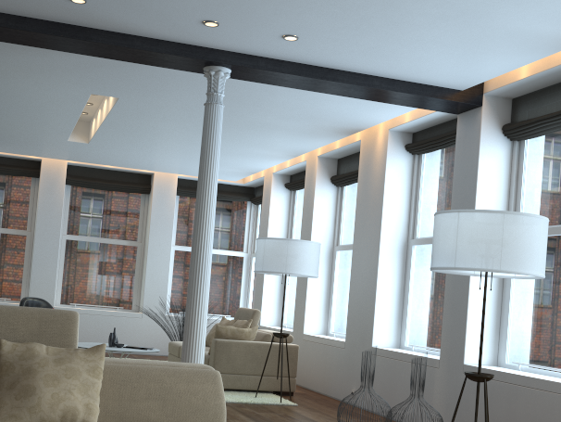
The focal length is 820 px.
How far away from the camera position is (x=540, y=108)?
6936mm

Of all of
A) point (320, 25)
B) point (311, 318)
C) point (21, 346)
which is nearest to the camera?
point (21, 346)

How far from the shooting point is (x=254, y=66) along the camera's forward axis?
21.6 ft

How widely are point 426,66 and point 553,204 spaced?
1522 millimetres

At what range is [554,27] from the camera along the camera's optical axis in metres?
5.52

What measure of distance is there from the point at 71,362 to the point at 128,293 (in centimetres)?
983

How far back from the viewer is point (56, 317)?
411cm

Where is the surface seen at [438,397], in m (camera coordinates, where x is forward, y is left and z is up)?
(7.32, -1.41, -1.66)

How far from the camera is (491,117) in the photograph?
7.27 meters

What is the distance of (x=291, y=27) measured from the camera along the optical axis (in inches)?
231

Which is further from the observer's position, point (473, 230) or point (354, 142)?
point (354, 142)

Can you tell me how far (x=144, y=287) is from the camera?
1335 centimetres

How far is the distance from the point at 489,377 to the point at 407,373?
2821mm

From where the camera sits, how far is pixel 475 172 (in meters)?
7.22

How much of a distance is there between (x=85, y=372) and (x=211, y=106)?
10.4ft

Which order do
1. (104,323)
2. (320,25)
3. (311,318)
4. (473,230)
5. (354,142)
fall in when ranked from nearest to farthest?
(473,230) → (320,25) → (354,142) → (311,318) → (104,323)

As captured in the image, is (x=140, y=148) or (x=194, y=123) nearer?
(x=194, y=123)

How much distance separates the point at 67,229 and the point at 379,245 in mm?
6437

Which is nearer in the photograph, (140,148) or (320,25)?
(320,25)

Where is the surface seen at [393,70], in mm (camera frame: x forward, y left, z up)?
(6754, -907, 1119)

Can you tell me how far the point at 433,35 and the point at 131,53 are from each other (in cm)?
228

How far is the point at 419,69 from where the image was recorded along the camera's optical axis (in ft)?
21.8

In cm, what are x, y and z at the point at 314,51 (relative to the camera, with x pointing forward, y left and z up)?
(639, -25, 121)
